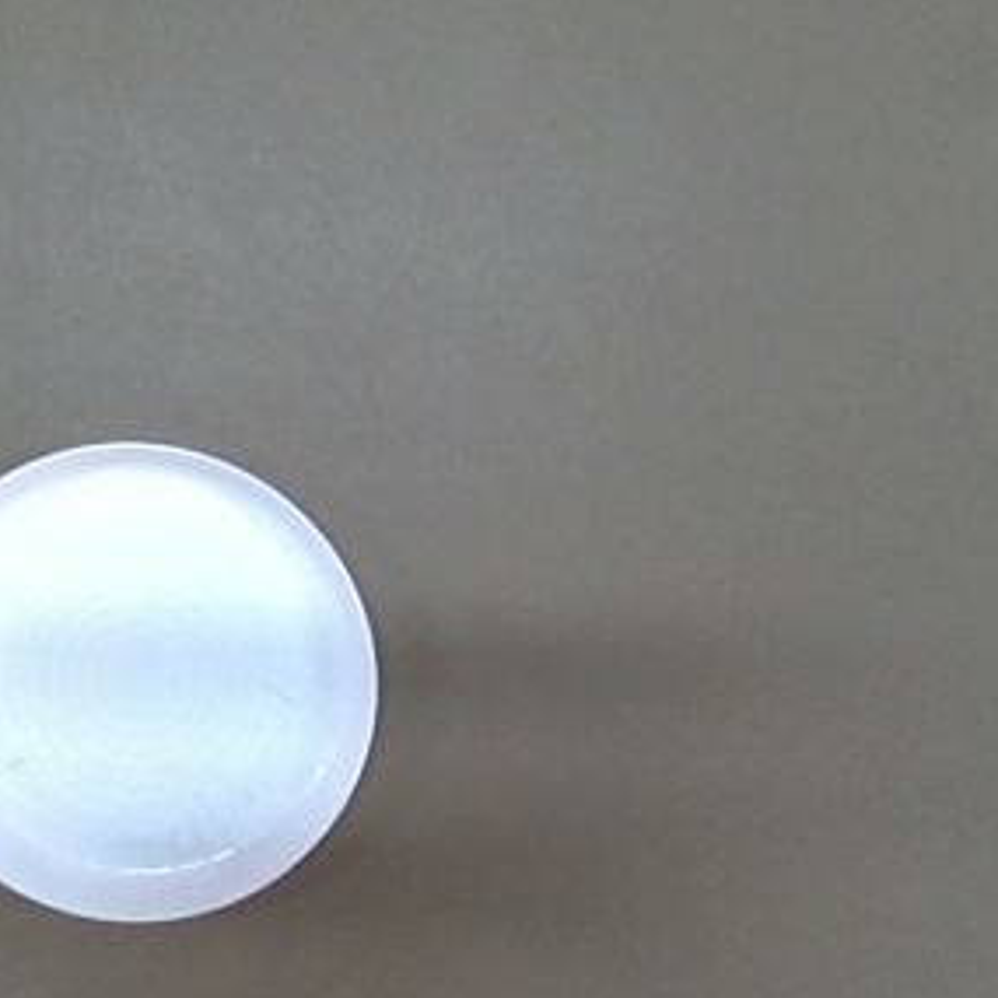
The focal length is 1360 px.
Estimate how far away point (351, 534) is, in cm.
52.0
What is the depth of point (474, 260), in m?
0.503
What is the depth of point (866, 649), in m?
0.530
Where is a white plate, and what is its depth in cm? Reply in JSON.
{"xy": [131, 670], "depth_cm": 52.5}
